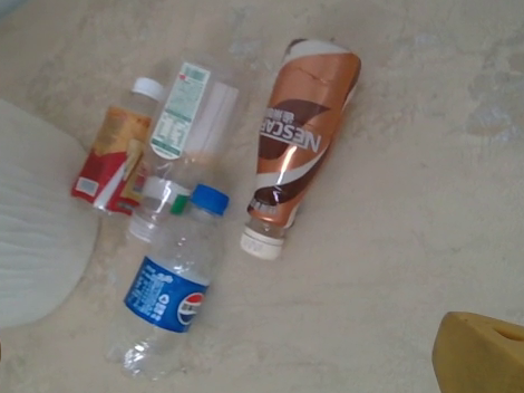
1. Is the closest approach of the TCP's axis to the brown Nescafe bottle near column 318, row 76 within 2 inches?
No
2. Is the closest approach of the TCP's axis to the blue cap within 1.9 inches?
No
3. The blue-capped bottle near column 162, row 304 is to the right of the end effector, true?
No
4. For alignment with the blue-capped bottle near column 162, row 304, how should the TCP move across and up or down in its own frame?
Left 1.6 inches / down 6.4 inches
